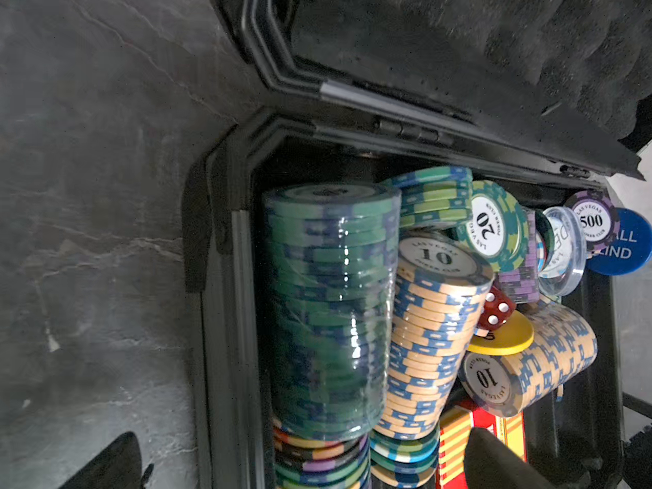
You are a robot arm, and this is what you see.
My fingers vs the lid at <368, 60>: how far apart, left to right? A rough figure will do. Close to 2cm right.
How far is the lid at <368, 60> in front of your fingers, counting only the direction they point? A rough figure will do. Estimated 5cm.
